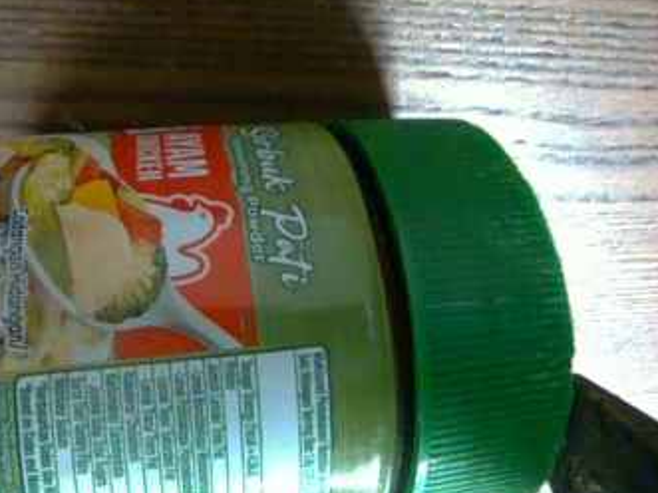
[request] What's the spacing between the jaw tips and the green lid?
[reply] roughly 3.8 cm
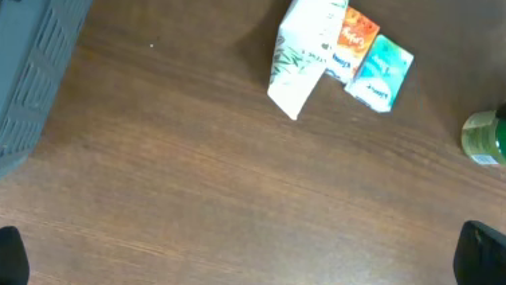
[request] What's the spacing between the jaw tips and the teal packet?
[reply] roughly 42.1 cm
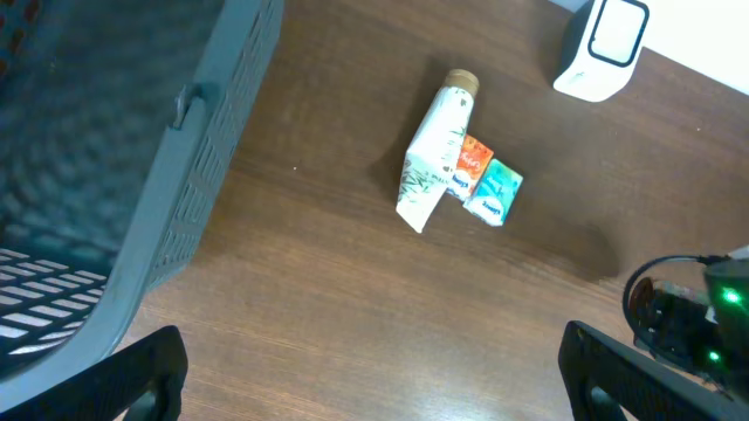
[request] What's the spacing between the jaw tips and the green packet?
[reply] roughly 42.2 cm
